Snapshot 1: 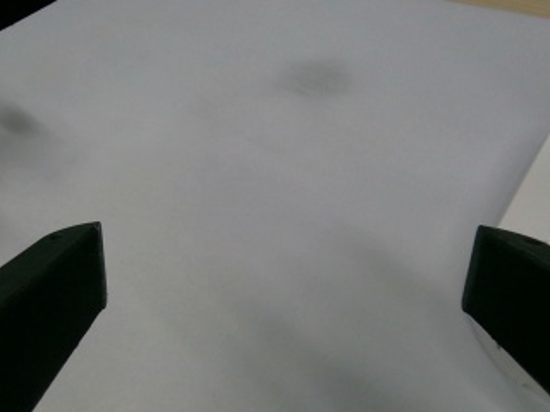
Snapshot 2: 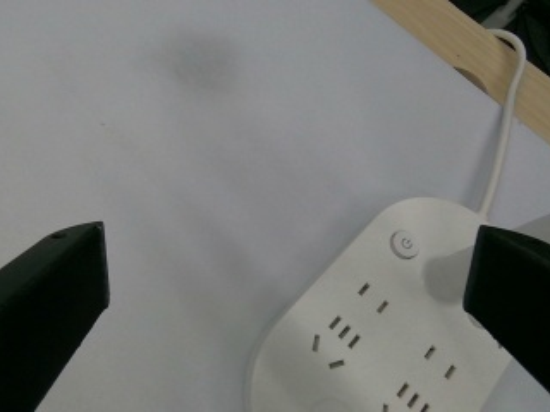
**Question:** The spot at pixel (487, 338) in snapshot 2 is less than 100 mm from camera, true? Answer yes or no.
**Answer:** no

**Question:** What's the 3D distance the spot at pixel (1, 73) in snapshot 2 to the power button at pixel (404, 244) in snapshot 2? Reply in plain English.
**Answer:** A string stretched from the spot at pixel (1, 73) in snapshot 2 to the power button at pixel (404, 244) in snapshot 2 would measure 288 mm.

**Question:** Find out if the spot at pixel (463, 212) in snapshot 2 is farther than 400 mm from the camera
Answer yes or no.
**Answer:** no

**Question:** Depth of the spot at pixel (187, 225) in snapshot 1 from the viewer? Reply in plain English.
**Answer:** From the lens, the spot at pixel (187, 225) in snapshot 1 is about 241 mm away.

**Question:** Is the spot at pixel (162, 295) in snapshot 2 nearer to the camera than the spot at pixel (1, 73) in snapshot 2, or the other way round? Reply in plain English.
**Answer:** Measured from the camera, the closer of the spot at pixel (1, 73) in snapshot 2 and the spot at pixel (162, 295) in snapshot 2 is the spot at pixel (162, 295) in snapshot 2.

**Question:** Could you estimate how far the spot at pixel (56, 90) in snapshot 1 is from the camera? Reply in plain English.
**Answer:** The spot at pixel (56, 90) in snapshot 1 lies at roughly 357 mm from the camera.

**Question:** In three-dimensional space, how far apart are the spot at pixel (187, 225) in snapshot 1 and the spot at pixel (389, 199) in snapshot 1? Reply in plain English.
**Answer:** The distance of the spot at pixel (187, 225) in snapshot 1 from the spot at pixel (389, 199) in snapshot 1 is about 128 mm.

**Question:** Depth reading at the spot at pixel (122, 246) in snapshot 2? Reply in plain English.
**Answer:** The range from the camera to the spot at pixel (122, 246) in snapshot 2 is 215 mm.

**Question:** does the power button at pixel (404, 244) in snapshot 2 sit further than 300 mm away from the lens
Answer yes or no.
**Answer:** no

